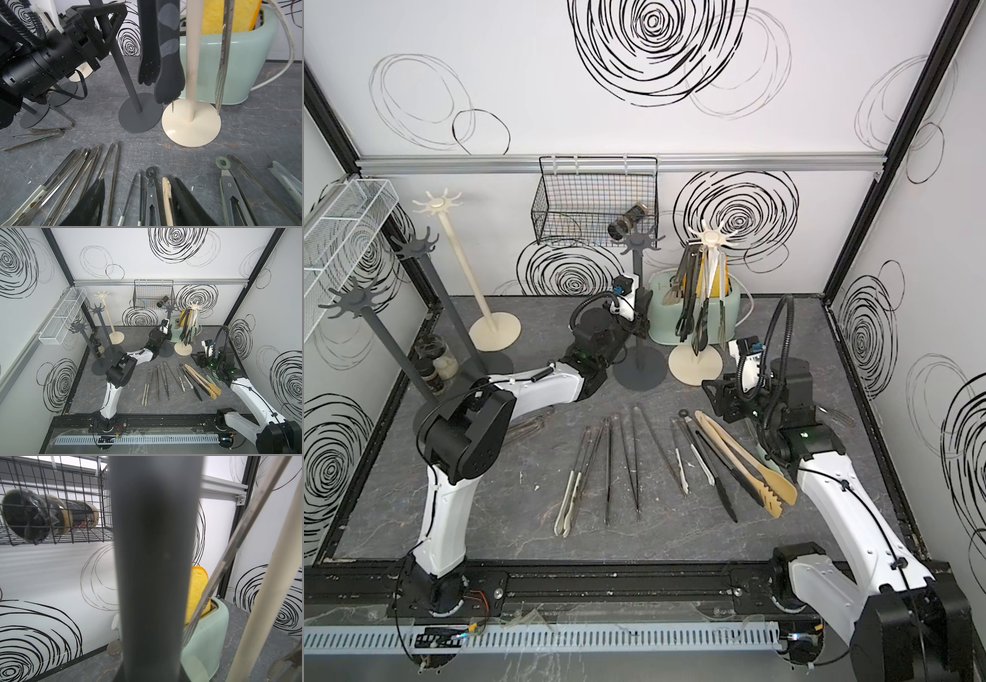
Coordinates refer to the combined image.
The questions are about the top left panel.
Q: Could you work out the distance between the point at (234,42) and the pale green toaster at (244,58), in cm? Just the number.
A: 3
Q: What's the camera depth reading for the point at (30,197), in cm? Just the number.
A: 28
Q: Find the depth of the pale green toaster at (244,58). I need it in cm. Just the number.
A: 24
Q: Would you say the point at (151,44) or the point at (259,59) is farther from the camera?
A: point at (259,59)
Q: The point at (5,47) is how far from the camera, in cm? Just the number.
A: 14
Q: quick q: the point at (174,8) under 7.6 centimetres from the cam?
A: No
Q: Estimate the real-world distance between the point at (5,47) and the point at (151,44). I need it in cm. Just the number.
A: 18
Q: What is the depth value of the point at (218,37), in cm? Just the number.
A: 24
